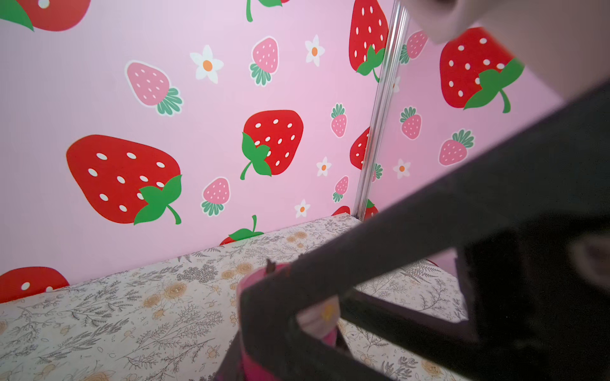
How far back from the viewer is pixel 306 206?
75.2 cm

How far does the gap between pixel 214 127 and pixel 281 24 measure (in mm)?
272

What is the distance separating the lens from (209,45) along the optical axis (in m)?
0.439

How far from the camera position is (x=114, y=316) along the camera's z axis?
0.371m

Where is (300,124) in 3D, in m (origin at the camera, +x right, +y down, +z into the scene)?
(0.007, -0.199, 0.620)

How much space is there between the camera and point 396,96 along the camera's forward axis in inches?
27.34

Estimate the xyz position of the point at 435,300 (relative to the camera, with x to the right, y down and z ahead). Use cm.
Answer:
(31.3, 21.9, 48.2)

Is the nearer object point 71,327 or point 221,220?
point 71,327

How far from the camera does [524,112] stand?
0.457 m

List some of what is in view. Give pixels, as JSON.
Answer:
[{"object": "broad dark bar", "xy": [429, 228]}]

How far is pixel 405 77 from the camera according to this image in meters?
0.657

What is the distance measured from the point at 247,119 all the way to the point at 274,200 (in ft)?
0.784

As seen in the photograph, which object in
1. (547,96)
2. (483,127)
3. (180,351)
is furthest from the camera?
(483,127)

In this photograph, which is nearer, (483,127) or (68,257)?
(68,257)

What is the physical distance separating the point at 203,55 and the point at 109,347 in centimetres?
51.2

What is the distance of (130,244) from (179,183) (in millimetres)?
168

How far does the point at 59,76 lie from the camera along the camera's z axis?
347 millimetres

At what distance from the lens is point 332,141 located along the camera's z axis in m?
0.710
